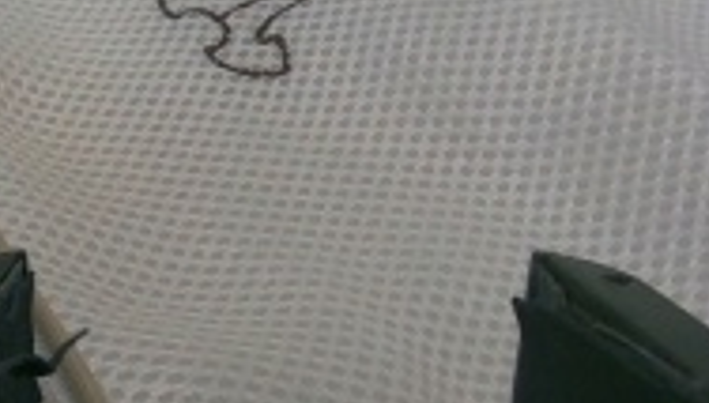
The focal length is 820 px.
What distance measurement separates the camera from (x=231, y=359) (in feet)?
0.491

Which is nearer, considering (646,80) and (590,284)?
(590,284)

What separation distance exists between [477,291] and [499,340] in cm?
1.1

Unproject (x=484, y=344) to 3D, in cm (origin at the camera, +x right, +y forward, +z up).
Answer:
(2.4, 16.5, -2.8)

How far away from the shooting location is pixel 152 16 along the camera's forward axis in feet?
0.680

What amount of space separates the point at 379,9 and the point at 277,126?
0.044 m

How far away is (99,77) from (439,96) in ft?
0.264

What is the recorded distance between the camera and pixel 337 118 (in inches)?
7.68

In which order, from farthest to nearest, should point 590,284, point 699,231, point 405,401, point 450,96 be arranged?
point 450,96
point 699,231
point 405,401
point 590,284

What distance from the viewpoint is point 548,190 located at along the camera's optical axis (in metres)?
0.187

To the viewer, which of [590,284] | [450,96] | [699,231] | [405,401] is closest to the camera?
[590,284]

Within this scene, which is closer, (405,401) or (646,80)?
(405,401)

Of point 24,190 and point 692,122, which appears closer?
point 24,190

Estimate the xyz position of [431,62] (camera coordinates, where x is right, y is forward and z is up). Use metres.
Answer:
(0.017, 0.205, 0.033)

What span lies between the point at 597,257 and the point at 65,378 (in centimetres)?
11.0

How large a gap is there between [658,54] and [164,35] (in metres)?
0.115

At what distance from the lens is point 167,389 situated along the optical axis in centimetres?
14.3

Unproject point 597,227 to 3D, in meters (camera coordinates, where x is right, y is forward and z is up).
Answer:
(0.049, 0.183, -0.006)

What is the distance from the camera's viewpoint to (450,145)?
0.633 feet

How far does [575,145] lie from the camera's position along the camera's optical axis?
0.192m

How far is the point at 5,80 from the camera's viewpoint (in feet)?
0.608

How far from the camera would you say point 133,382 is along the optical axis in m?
0.143

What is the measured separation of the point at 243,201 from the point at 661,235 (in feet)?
0.283
